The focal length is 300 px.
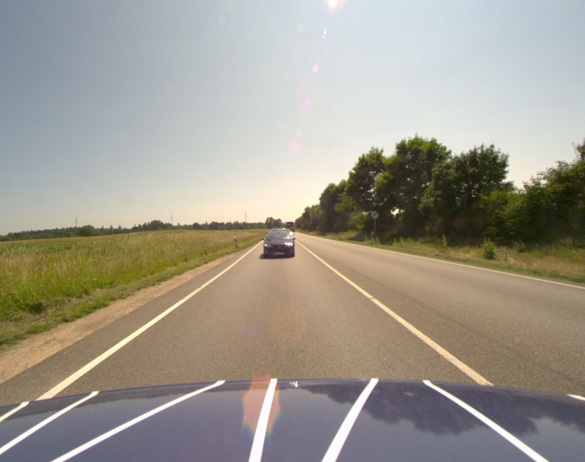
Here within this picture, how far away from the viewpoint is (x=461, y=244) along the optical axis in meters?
19.4

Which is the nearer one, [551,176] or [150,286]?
[150,286]

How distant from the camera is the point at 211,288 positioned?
27.5 feet

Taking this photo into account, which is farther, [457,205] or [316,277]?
[457,205]

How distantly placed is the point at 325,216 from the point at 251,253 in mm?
46480

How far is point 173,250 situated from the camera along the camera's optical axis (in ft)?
58.7

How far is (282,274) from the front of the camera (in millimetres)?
10600

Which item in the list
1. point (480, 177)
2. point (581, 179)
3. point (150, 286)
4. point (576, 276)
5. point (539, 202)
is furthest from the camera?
point (480, 177)

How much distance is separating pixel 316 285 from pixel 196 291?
133 inches

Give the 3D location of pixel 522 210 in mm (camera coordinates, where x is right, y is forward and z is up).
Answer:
(11215, 15357, 1008)

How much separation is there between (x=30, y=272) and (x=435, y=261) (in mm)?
14693

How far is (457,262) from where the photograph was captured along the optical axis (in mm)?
12427

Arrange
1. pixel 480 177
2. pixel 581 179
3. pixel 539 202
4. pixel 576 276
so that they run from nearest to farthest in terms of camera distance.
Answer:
1. pixel 576 276
2. pixel 581 179
3. pixel 539 202
4. pixel 480 177

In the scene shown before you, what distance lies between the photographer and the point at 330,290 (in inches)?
311

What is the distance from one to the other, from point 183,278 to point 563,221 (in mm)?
16525

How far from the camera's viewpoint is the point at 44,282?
708 centimetres

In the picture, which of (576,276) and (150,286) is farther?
(576,276)

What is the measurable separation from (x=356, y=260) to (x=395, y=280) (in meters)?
5.08

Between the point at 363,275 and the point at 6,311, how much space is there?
9.28 metres

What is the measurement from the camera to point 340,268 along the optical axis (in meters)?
11.8

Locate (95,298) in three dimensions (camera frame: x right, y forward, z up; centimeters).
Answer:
(-558, 807, -190)

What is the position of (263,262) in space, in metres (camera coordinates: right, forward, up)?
(-1.49, 14.60, -1.56)

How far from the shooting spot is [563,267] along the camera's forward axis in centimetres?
1083
